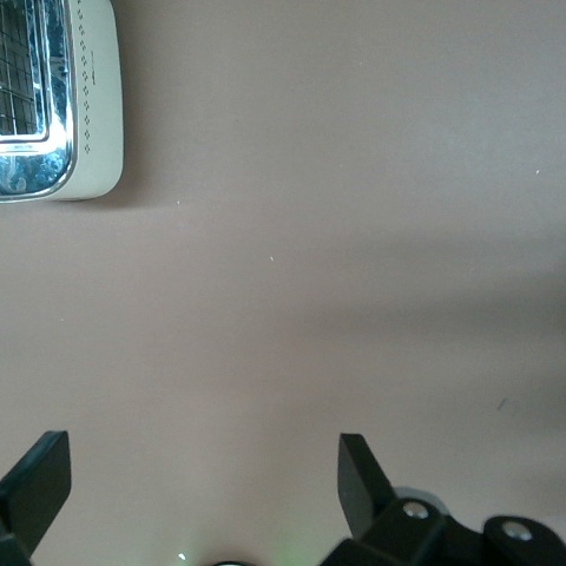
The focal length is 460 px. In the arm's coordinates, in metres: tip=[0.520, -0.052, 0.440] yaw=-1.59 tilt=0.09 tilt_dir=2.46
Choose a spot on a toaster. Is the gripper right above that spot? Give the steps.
Toaster: at (12, 81)
Spot straight below the gripper: (242, 283)
Gap right in the picture: about -0.214 m
Gap up in the picture: about 0.220 m
Picture right, in the arm's axes = (cos(yaw), sin(yaw)) = (cos(-1.59), sin(-1.59)) = (-0.019, -1.000)
Picture up, in the arm's axes = (-sin(yaw), cos(yaw)) = (1.000, -0.019)
Move = gap right * picture right + gap up * picture up = -0.214 * (-0.019, -1.000) + 0.220 * (1.000, -0.019) = (0.224, 0.210) m
Target = tip + move = (0.520, -0.052) + (0.224, 0.210) = (0.744, 0.158) m
Length of the move = sqrt(0.224^2 + 0.210^2) = 0.307 m
Lined up (within 0.02 m)? 0.307 >= 0.02, so no
